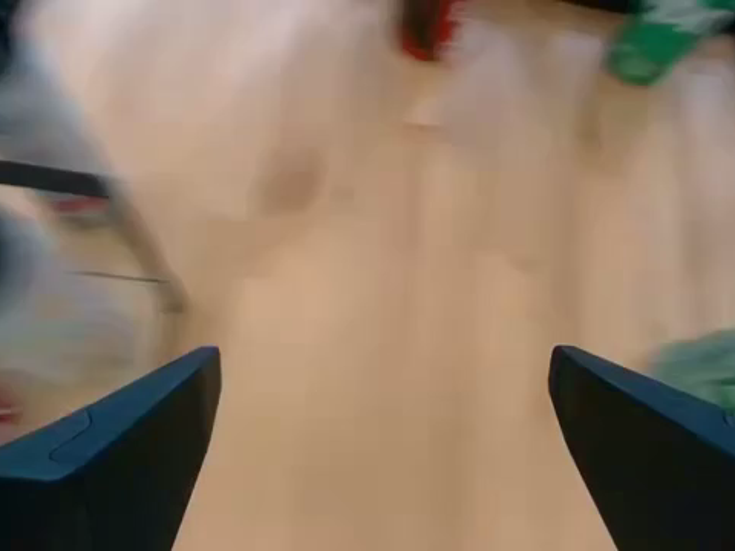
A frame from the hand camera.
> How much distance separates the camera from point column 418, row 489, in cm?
35.2 cm
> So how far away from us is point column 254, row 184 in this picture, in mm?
409 mm
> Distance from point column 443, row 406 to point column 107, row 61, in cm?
40.9 cm
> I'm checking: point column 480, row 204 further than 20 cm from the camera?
yes
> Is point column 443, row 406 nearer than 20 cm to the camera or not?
no
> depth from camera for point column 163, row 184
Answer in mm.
395 mm
